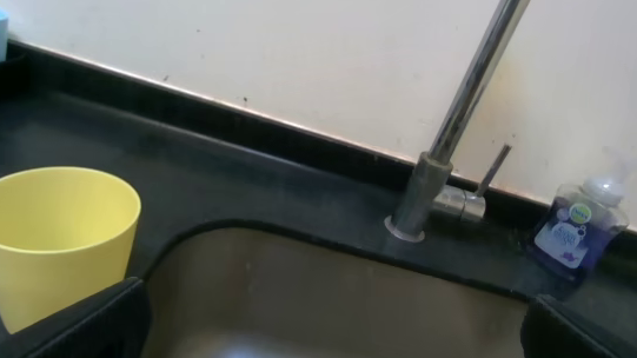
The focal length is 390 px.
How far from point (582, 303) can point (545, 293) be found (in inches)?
1.72

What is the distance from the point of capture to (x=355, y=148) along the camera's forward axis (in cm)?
47.0

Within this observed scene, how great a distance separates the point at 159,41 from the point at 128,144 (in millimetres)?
126

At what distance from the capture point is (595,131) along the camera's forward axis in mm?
454

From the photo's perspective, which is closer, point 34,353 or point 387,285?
point 34,353

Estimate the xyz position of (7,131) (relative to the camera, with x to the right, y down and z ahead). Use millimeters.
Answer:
(-305, -47, 391)

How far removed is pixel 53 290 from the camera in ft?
0.644

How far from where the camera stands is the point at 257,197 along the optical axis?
40.2 cm

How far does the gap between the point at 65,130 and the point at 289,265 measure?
27.9cm

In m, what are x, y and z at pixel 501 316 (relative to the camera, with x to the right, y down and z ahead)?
(0.187, 0.141, 0.387)

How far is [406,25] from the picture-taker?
1.379 ft

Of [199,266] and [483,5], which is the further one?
[483,5]

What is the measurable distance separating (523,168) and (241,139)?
35.8 centimetres

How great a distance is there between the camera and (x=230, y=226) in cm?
35.6

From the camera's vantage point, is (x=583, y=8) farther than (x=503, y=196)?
No

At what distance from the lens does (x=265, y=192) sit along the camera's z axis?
1.354 ft

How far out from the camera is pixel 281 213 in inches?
15.31
